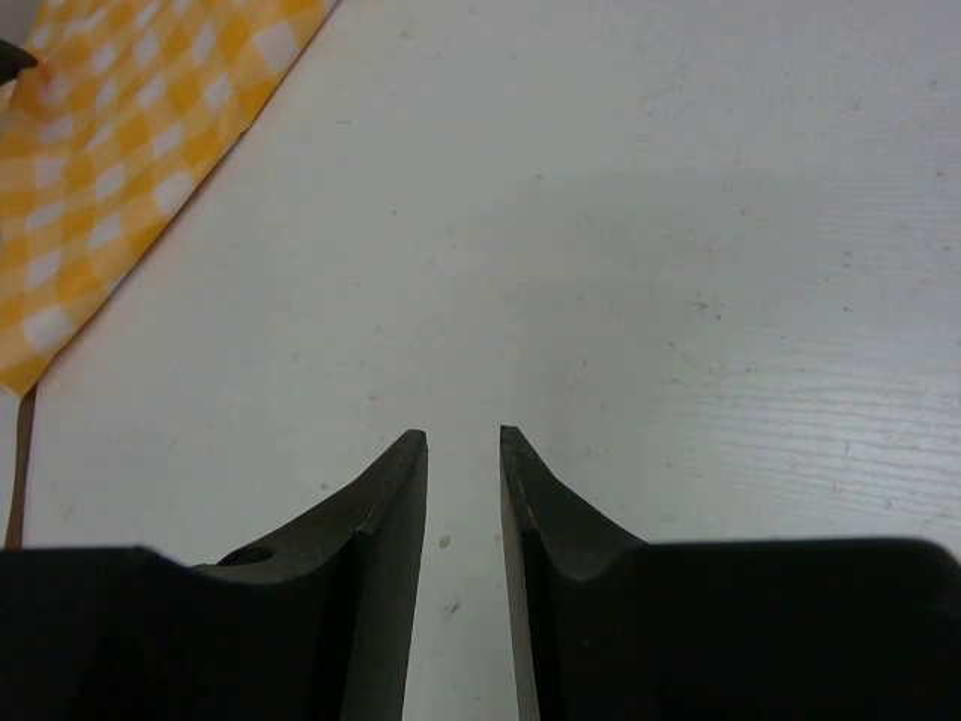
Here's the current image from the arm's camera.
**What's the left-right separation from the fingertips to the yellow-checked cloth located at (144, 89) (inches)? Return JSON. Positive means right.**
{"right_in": -9.3}

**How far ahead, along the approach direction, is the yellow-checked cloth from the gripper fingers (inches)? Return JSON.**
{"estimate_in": 13.5}

